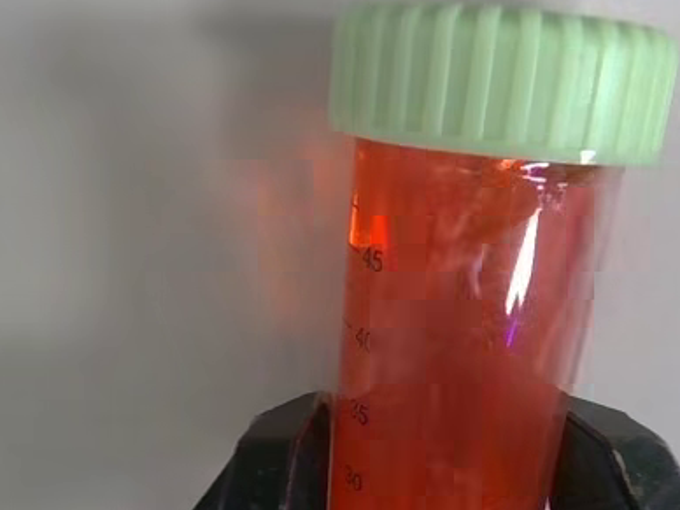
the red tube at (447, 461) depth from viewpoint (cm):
8.4
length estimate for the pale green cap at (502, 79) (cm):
3.7
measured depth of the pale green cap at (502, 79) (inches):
2.6
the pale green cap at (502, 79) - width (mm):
14
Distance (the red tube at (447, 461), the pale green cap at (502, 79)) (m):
0.043
